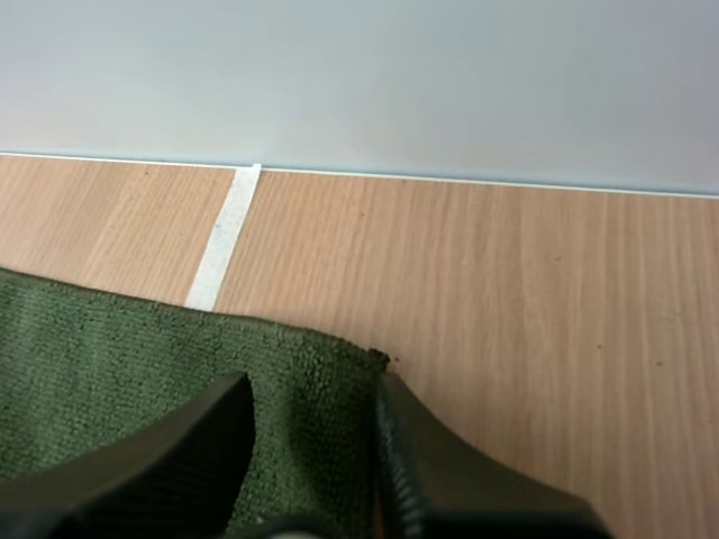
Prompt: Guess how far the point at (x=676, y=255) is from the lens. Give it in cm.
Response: about 12.8 cm

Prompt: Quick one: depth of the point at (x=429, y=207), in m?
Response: about 0.153 m

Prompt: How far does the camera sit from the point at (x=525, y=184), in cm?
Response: about 14.9 cm

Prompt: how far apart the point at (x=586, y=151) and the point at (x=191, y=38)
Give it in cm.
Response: about 12.6 cm

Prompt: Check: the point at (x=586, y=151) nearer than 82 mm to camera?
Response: no

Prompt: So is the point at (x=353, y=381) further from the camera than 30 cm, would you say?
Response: no

